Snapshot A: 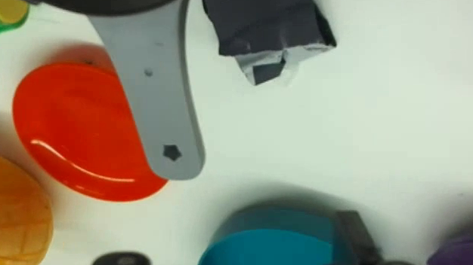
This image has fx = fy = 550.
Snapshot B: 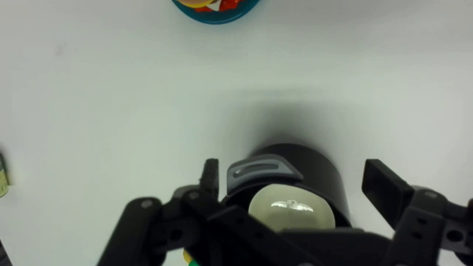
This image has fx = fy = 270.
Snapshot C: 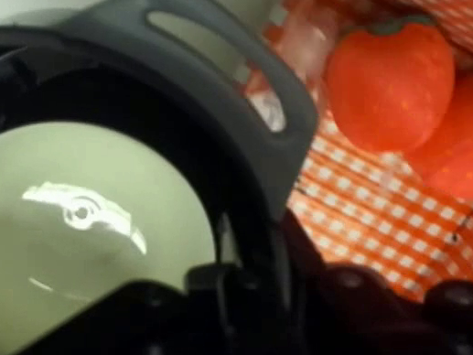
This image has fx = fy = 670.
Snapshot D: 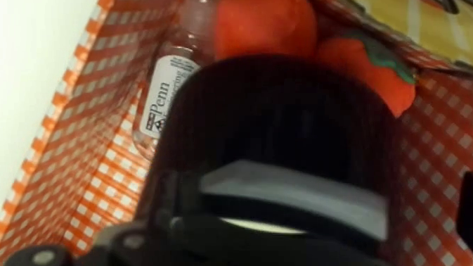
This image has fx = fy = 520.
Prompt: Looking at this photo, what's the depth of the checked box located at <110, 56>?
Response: It's roughly 20.9 cm from the lens.

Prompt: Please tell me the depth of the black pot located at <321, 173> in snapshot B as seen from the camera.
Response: 22.5 cm, roughly.

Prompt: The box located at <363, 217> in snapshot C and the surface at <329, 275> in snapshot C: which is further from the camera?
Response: The box located at <363, 217> in snapshot C is further.

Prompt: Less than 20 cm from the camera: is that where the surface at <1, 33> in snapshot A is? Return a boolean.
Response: False

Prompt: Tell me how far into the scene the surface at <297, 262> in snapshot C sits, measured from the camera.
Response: Around 14.2 cm.

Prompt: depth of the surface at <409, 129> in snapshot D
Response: Roughly 26.8 cm from the viewpoint.

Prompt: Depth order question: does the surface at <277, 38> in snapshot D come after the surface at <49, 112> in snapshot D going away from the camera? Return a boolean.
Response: True

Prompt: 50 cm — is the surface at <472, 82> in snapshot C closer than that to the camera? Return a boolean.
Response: True

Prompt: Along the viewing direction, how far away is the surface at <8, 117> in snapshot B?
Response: It's roughly 35.1 cm from the lens.

